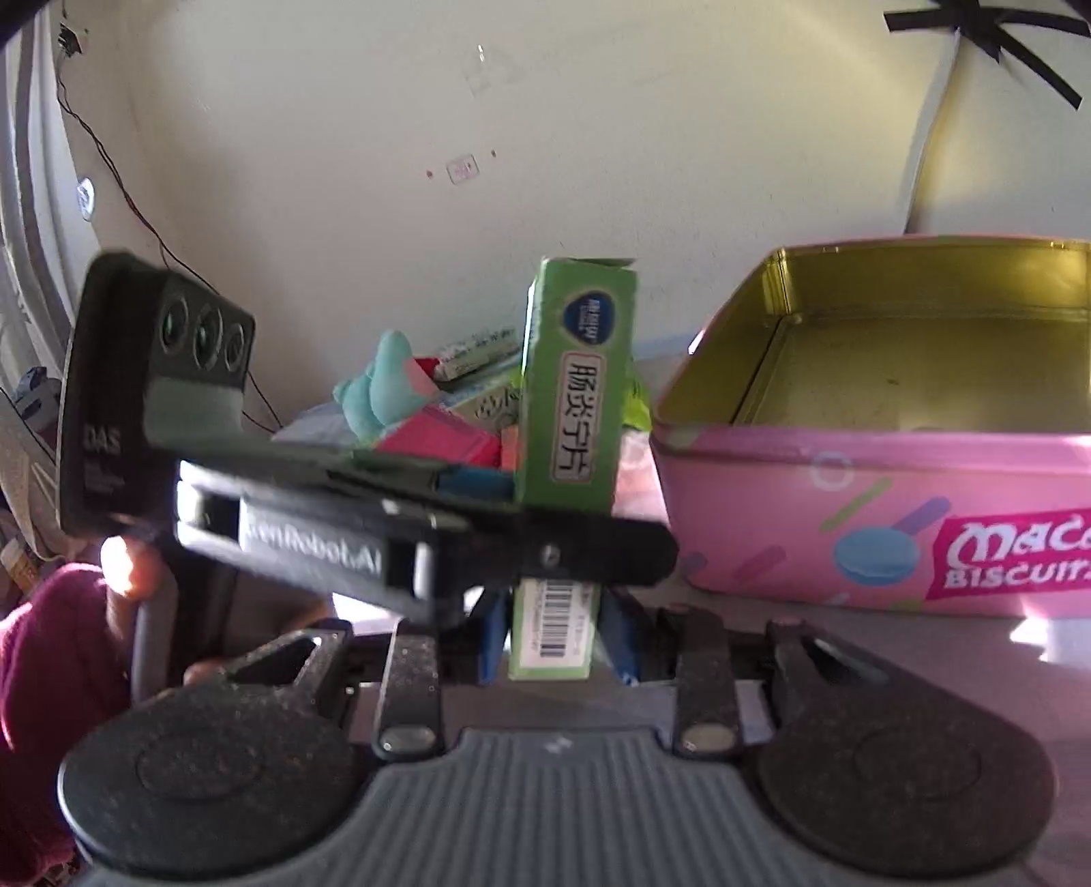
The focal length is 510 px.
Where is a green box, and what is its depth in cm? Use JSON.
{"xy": [581, 303], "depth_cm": 9.9}
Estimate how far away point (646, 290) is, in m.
0.435
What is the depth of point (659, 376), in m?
0.373
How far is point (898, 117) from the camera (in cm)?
25.2
